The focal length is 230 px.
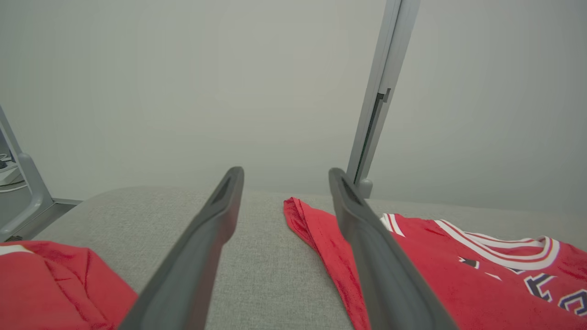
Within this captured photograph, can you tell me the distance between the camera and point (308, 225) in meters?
0.282

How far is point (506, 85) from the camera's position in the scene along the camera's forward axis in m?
0.528

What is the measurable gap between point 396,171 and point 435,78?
0.878 ft

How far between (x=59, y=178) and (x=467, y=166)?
1.256 m

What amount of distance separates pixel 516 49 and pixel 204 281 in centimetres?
74.5

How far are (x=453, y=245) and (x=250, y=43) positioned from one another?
527mm

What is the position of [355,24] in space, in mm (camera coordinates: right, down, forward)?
(135, -292, 482)

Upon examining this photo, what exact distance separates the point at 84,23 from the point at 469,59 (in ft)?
2.908

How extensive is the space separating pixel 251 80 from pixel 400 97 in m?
0.372

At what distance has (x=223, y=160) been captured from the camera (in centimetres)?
64.1

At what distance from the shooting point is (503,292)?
0.202m

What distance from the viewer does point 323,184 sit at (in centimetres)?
67.4

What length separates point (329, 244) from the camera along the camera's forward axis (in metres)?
0.258

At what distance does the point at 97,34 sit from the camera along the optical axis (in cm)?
49.1

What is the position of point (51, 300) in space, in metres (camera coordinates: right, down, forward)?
(-0.186, 0.109, 0.158)

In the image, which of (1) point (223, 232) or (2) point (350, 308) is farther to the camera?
(2) point (350, 308)

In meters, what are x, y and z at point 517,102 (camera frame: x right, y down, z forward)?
(0.569, -0.143, 0.545)

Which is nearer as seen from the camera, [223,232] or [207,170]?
[223,232]

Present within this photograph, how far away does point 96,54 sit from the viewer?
510mm

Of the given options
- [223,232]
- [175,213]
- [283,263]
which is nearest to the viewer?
[223,232]

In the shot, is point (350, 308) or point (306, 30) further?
point (306, 30)

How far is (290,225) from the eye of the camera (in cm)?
30.7

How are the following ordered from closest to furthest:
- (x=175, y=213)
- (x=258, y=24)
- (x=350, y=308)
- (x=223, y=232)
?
1. (x=223, y=232)
2. (x=350, y=308)
3. (x=175, y=213)
4. (x=258, y=24)
